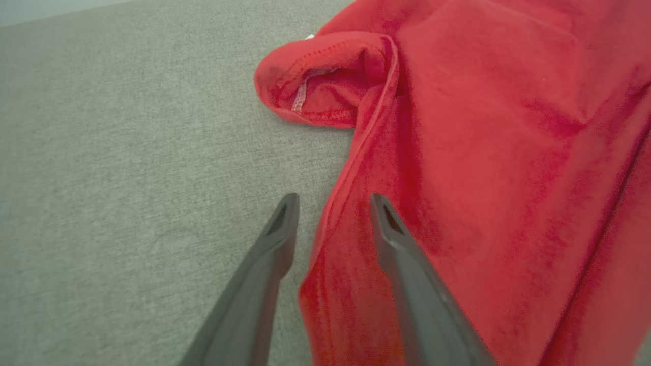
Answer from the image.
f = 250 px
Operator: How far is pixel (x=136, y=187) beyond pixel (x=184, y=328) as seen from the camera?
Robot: 2.1 centimetres.
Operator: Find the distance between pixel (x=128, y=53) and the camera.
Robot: 16.6 centimetres.
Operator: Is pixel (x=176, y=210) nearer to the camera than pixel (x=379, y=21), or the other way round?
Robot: Pixel (x=176, y=210).
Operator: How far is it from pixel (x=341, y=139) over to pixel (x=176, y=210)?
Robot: 9.5 centimetres.
